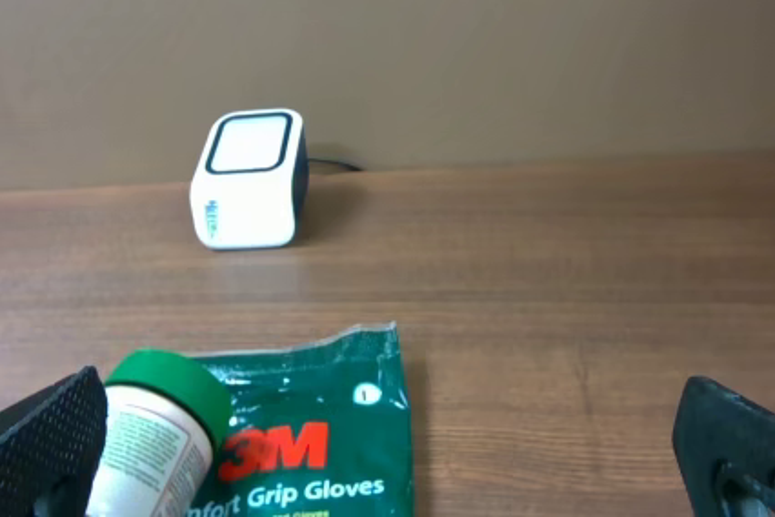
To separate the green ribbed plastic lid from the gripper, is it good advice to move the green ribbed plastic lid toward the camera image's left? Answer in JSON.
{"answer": "yes"}

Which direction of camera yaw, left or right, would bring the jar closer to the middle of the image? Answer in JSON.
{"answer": "left"}

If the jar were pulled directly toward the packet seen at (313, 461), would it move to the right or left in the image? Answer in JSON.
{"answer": "right"}

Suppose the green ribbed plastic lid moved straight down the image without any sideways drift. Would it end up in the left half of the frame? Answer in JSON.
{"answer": "yes"}

